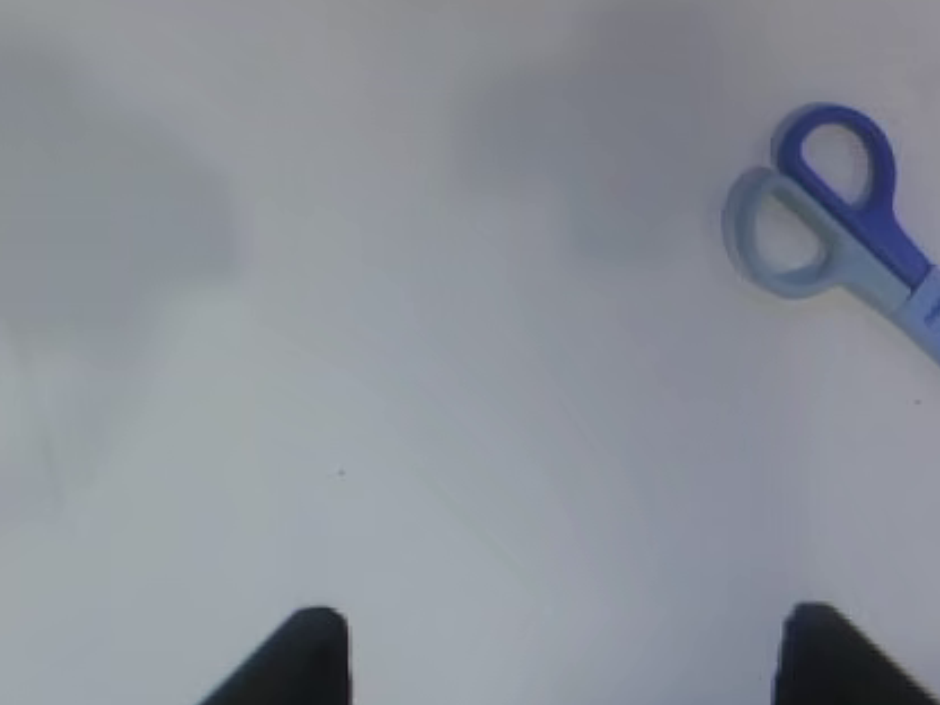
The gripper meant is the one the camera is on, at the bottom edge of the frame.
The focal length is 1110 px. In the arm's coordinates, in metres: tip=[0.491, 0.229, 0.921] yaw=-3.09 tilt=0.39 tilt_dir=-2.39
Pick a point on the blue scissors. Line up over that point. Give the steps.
Blue scissors: pixel (895, 270)
Spot straight below the gripper: (374, 461)
Error right in the image ≈ 0.130 m
Error up in the image ≈ 0.043 m
Image right, in the arm's axes = (cos(yaw), sin(yaw)) = (cos(-3.09), sin(-3.09)) = (-0.999, -0.052)
Image up, in the arm's axes = (-sin(yaw), cos(yaw)) = (0.052, -0.999)
Move = error right · image right + error up · image up = 0.130 · (-0.999, -0.052) + 0.043 · (0.052, -0.999) = (-0.128, -0.050) m
Target = tip + move = (0.491, 0.229) + (-0.128, -0.050) = (0.363, 0.179) m
Distance to move = √((-0.128)² + (-0.050)²) = 0.137 m
Lined up before the move (within 0.02 m)? 0.137 ≥ 0.02, so no
